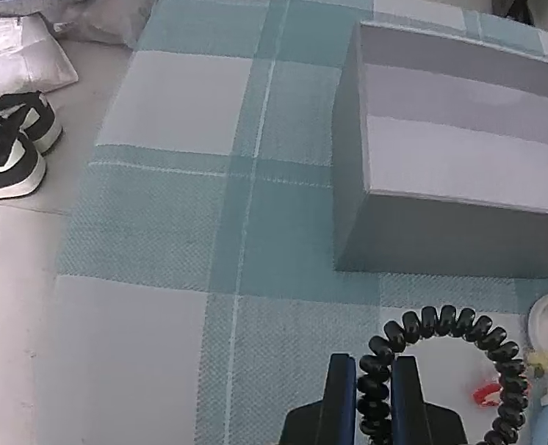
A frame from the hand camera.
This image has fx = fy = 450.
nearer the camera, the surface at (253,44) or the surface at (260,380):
surface at (260,380)
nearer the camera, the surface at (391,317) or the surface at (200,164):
surface at (391,317)
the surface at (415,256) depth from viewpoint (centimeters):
18.3
